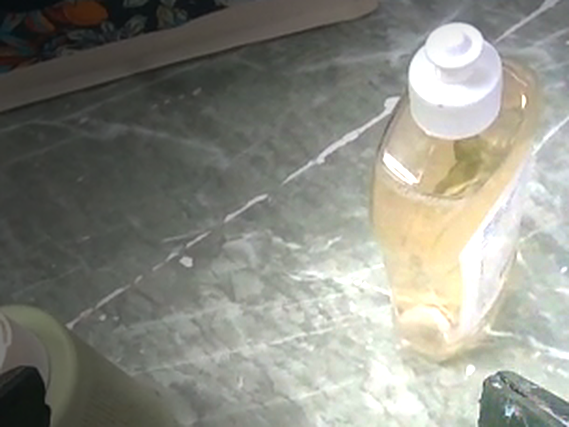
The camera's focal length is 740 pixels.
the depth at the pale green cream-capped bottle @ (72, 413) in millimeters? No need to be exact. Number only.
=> 283
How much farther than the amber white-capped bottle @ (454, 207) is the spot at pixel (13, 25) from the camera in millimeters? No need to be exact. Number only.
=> 227
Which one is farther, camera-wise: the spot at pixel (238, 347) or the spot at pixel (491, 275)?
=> spot at pixel (238, 347)
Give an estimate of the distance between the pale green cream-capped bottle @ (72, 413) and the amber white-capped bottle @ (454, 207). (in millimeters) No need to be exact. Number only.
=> 166
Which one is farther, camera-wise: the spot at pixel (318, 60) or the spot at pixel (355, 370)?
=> spot at pixel (318, 60)
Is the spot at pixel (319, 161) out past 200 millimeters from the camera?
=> Yes.
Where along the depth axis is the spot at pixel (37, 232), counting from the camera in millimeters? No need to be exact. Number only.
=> 480
